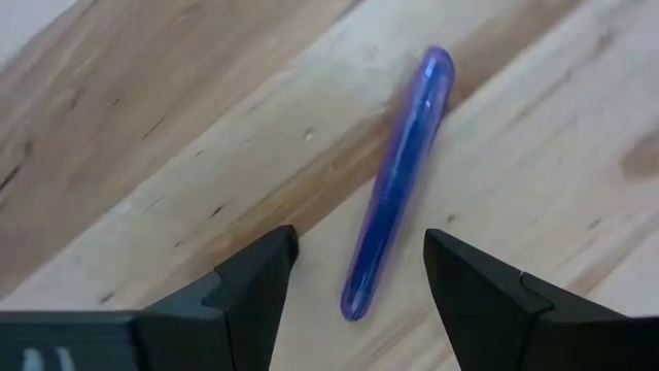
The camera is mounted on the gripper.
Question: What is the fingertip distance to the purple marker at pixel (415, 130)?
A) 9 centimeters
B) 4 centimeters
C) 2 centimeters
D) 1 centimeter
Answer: B

